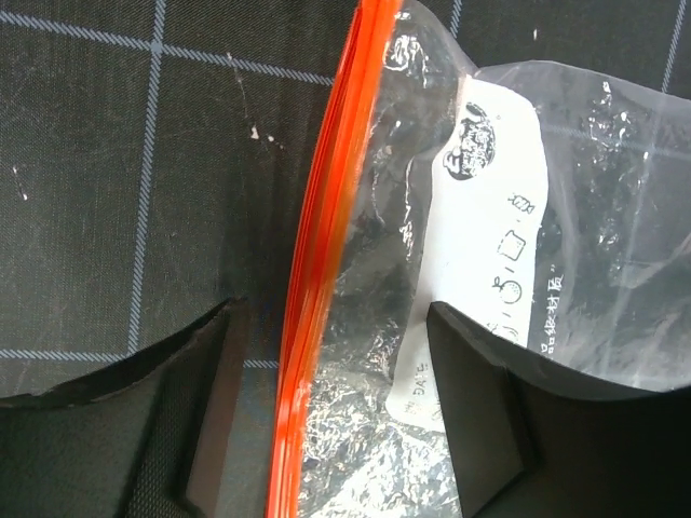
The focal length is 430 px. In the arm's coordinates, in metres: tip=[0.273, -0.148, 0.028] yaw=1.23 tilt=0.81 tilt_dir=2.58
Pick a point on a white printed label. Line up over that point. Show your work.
White printed label: pixel (490, 167)
Spot straight below the gripper: (330, 307)
Error right in the picture ≈ 0.055 m
Error up in the picture ≈ 0.051 m
Picture right, in the arm's axes = (cos(yaw), sin(yaw)) = (cos(1.23), sin(1.23)) = (0.334, 0.942)
Picture up, in the arm's axes = (-sin(yaw), cos(yaw)) = (-0.942, 0.334)
Move = error right × picture right + error up × picture up = 0.055 × (0.334, 0.942) + 0.051 × (-0.942, 0.334) = (-0.030, 0.069) m
New position = tip + move = (0.273, -0.148) + (-0.030, 0.069) = (0.243, -0.079) m
Distance to move = √((-0.030)² + 0.069²) = 0.075 m
Lined up before moving (within 0.02 m)? 0.075 ≥ 0.02, so no
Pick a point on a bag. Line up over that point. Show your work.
Bag: pixel (531, 175)
Spot straight below the gripper: (330, 307)
Error right in the picture ≈ 0.072 m
Error up in the picture ≈ 0.049 m
Picture right, in the arm's axes = (cos(yaw), sin(yaw)) = (cos(1.23), sin(1.23)) = (0.334, 0.942)
Picture up, in the arm's axes = (-sin(yaw), cos(yaw)) = (-0.942, 0.334)
Move = error right × picture right + error up × picture up = 0.072 × (0.334, 0.942) + 0.049 × (-0.942, 0.334) = (-0.022, 0.084) m
New position = tip + move = (0.273, -0.148) + (-0.022, 0.084) = (0.251, -0.064) m
Distance to move = √((-0.022)² + 0.084²) = 0.087 m
Lined up before moving (within 0.02 m)? 0.087 ≥ 0.02, so no
